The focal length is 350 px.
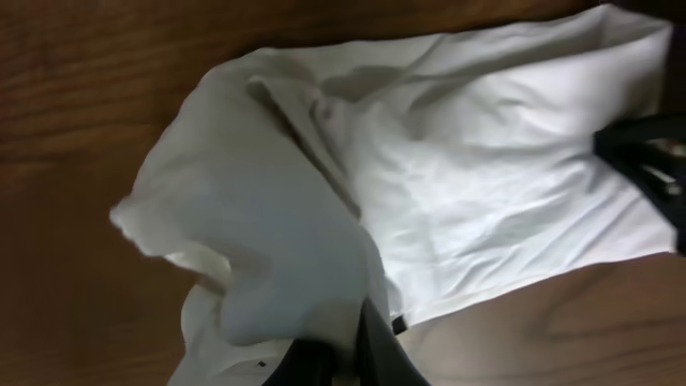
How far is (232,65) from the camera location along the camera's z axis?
0.24 metres

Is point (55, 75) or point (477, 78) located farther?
point (55, 75)

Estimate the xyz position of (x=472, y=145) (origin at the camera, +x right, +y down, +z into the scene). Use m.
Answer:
(0.081, -0.032, 0.225)

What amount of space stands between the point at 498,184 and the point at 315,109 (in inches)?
5.16

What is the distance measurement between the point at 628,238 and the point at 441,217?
0.14 meters

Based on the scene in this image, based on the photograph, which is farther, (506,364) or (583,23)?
(506,364)

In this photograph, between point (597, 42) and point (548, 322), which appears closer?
point (597, 42)

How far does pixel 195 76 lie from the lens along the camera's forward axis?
0.808 ft

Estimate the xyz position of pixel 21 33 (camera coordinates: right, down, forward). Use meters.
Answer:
(-0.233, -0.115, 0.249)

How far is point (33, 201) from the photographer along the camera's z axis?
10.22 inches

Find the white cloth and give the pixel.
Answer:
(278, 268)

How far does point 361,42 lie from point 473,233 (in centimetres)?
15.0

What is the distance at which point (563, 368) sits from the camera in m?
0.26

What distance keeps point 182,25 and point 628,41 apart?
0.984ft

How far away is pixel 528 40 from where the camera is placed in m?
0.23

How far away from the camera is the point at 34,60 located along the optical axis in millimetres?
250

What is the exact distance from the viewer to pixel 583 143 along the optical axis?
0.23m

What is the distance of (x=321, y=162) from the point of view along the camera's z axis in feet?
0.74
